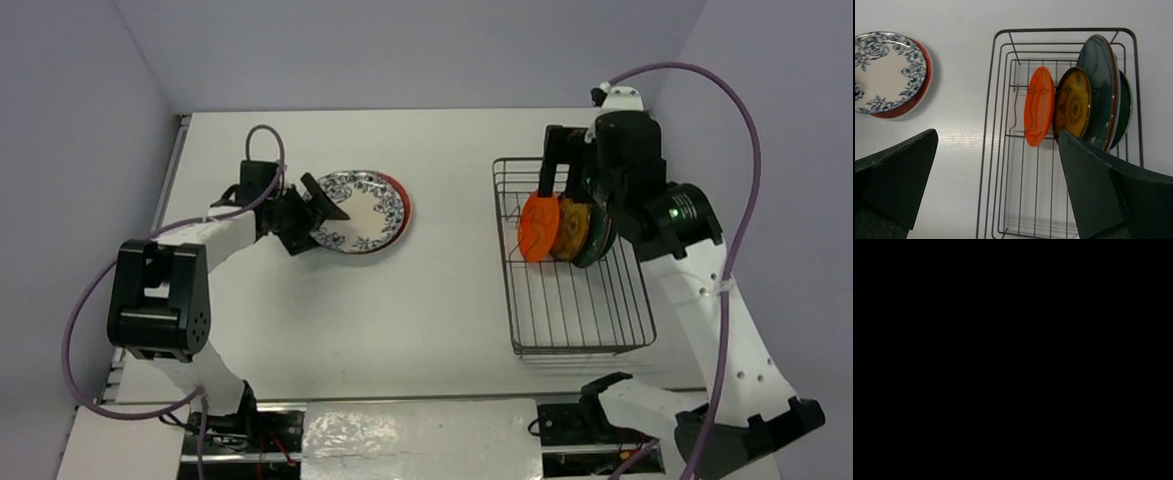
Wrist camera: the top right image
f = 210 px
> Measured only along the gripper's pointing direction, how far away from the fingertips is the orange plate near (x=1039, y=106) (inches)? Round it. Use a full sentence.
Measured along the approach axis, the fingertips are short of the orange plate near (x=1039, y=106) by 6 in.
> Would you say the orange plate near (x=1039, y=106) is left or right of the gripper? Use a full sentence.
Compared with the jaws, the orange plate near (x=1039, y=106) is off to the right.
